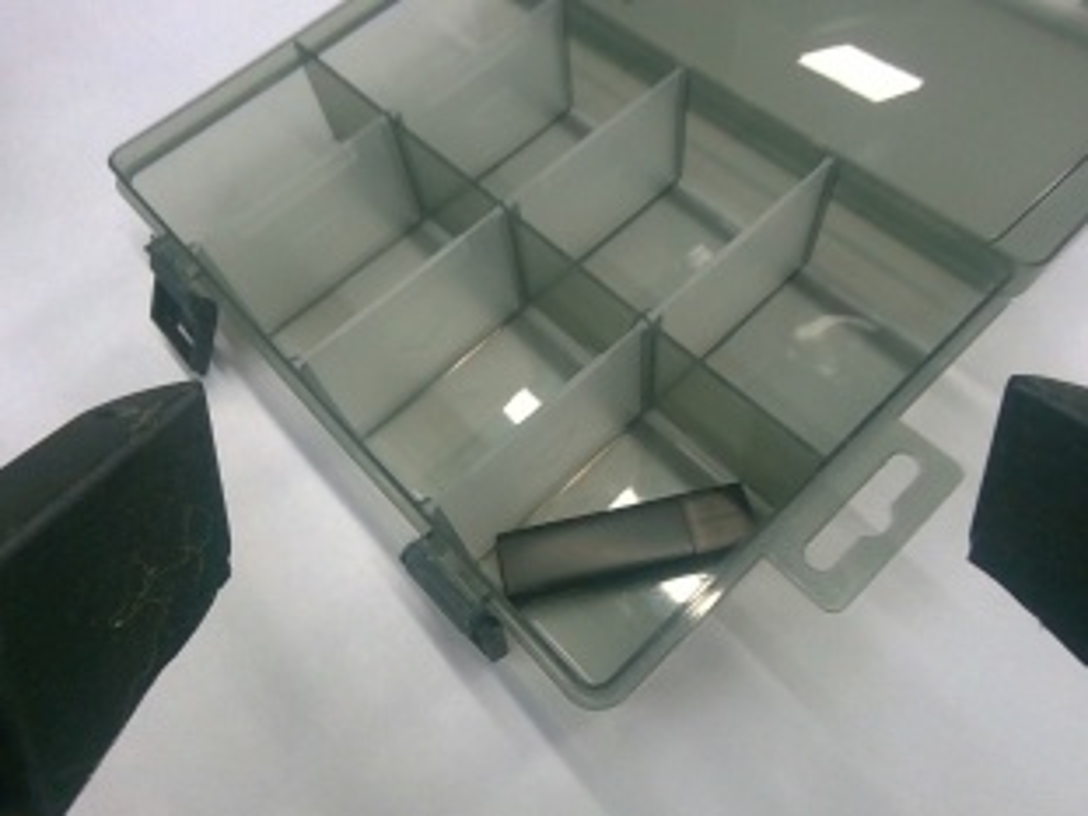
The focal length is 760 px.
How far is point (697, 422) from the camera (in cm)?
18.1
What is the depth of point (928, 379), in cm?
15.9
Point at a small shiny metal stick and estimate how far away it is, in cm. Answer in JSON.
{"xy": [627, 534], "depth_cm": 17.8}
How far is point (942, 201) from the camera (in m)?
0.219
